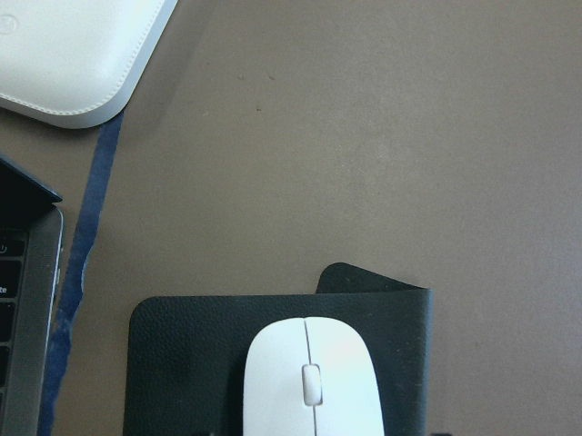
Question: In this picture, how far from the camera is pixel (347, 84) (cm)? No need to be exact. Spell it out.
Answer: Twenty-five centimetres

Question: What's the 3D distance pixel (30, 268) to pixel (466, 276) (cm)? No need to be exact. Spell it out.
Answer: Twenty-one centimetres

Question: I want to know how far pixel (201, 31) is from the camera. (Unit: cm) No need to be exact. Spell it out.
Answer: Twenty-four centimetres

